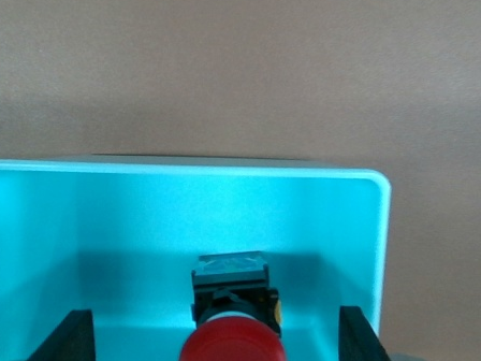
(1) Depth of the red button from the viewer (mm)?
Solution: 140 mm.
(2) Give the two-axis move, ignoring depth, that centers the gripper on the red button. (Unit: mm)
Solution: Right 7 mm / down 3 mm.
